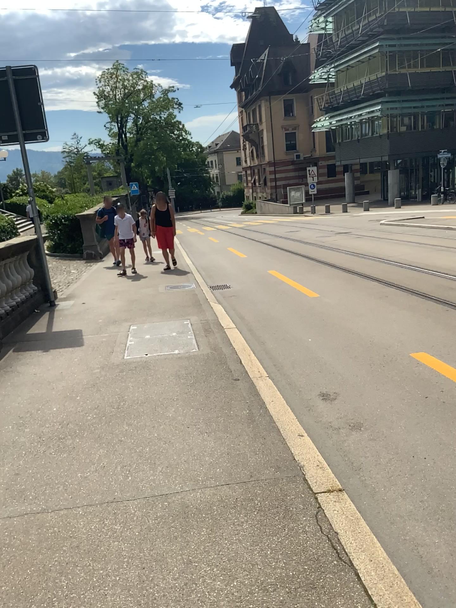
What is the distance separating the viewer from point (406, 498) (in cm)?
249

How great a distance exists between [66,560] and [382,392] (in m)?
2.56

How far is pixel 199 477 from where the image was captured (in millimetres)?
2689

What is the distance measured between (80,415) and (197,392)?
2.86 ft

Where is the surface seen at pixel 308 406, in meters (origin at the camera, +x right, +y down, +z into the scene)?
(0.60, 0.80, 3.74)

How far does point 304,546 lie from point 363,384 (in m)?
2.08

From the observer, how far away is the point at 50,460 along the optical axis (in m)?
2.99

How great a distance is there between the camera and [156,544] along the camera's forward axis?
2191 mm

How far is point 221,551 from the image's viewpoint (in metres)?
2.11

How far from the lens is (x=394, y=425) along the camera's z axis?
10.8ft

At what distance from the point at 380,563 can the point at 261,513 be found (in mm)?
563

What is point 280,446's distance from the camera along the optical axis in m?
2.96

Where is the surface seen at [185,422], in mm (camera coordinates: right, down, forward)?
(-278, 836, 3381)

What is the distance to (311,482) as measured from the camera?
2557 millimetres

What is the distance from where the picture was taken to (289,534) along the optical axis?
86.1 inches

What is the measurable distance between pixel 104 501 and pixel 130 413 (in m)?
1.08

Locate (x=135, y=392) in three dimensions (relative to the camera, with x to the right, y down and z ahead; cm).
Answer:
(-73, 75, 403)
